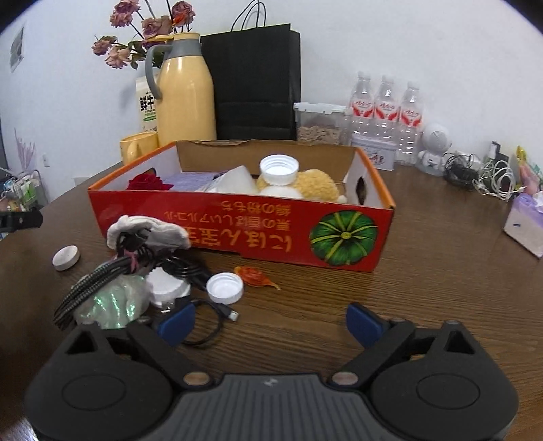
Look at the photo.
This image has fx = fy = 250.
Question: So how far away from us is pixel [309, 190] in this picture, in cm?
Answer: 28.5 centimetres.

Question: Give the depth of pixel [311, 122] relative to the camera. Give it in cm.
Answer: 51.5 centimetres.

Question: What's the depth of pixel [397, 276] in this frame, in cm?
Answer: 23.0 centimetres.

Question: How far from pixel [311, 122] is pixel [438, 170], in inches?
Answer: 14.2 inches.

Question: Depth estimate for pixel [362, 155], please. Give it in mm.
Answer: 338 millimetres.

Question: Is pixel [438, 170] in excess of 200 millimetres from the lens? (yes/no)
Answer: Yes.

